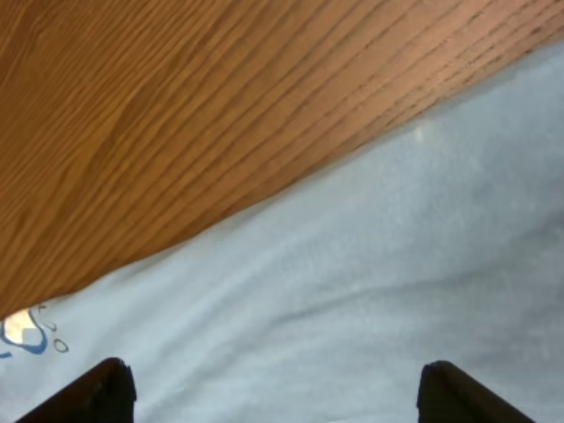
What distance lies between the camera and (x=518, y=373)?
23.5 centimetres

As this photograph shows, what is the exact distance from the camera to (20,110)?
357 millimetres

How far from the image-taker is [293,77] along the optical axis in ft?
0.823

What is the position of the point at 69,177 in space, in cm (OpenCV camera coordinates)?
(-15.6, -2.5, 34.9)

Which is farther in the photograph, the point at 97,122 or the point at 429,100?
the point at 97,122

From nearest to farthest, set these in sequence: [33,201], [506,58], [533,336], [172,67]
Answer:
[506,58] < [533,336] < [172,67] < [33,201]

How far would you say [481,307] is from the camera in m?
0.235

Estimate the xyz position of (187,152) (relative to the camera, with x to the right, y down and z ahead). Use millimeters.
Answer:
(-58, -36, 294)

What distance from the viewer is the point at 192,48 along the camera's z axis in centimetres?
27.5

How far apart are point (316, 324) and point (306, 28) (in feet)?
0.534

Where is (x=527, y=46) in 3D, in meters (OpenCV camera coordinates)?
(0.102, -0.069, 0.200)

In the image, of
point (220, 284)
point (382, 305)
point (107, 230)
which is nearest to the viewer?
point (382, 305)

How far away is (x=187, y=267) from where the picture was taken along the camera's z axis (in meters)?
0.318

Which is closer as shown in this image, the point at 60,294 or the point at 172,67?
the point at 172,67

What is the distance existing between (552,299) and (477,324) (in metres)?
0.036

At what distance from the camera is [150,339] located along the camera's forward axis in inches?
13.84

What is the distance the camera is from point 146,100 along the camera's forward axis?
0.299 m

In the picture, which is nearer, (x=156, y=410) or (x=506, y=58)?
(x=506, y=58)

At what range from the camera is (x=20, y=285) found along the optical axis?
41.3 centimetres

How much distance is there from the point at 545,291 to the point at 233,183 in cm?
17.0

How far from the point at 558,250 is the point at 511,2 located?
0.108 meters

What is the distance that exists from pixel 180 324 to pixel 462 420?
280mm

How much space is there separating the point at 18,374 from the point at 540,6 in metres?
0.496
